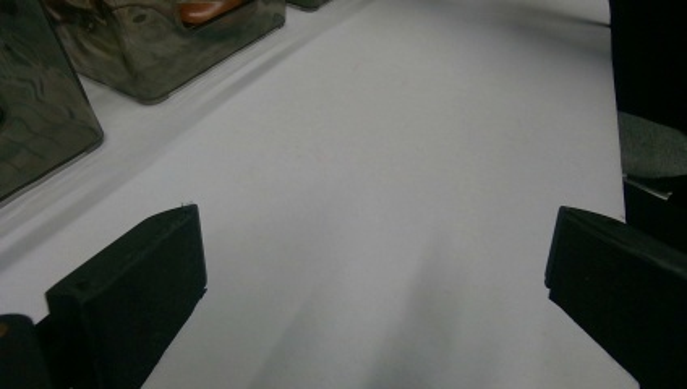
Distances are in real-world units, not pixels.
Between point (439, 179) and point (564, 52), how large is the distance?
230mm

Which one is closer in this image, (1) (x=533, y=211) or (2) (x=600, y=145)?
(1) (x=533, y=211)

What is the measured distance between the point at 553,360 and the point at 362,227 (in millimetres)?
95

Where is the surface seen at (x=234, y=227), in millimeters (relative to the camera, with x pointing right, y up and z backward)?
(-50, -15, -162)

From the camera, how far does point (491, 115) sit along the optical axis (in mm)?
243

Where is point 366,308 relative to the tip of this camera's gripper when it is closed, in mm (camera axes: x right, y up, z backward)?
(0, -39, -30)

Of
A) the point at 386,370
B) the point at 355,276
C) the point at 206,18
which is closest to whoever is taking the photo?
the point at 386,370

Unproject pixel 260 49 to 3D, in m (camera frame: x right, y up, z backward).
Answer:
(-0.064, 0.111, -0.267)

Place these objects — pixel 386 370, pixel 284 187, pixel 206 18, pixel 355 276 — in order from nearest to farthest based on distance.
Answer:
pixel 386 370
pixel 355 276
pixel 284 187
pixel 206 18

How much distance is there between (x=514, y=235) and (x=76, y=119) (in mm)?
222

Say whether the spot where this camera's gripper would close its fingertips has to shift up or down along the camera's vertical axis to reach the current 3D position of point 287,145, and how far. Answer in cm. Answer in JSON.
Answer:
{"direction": "up", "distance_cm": 3.6}

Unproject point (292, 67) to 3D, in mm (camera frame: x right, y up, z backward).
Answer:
(-37, 93, -256)

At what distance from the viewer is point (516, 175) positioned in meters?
0.21

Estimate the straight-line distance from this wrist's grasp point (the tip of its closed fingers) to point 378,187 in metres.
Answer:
0.08

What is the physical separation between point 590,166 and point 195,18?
0.848ft

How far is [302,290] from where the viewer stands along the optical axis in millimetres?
146

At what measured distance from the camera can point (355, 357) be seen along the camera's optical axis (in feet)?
0.43

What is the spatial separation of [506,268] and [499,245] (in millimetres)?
12

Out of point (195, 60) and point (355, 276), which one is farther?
point (195, 60)

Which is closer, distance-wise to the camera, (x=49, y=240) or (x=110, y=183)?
(x=49, y=240)

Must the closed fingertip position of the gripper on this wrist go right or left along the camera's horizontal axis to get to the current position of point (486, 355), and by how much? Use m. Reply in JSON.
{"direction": "right", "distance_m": 0.046}

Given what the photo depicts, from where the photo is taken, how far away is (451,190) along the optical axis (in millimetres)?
192

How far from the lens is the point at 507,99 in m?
0.26

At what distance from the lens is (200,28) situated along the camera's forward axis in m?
0.21

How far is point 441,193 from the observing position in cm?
19.0

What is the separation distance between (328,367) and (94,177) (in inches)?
5.66

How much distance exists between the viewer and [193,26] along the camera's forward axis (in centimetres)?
20.9
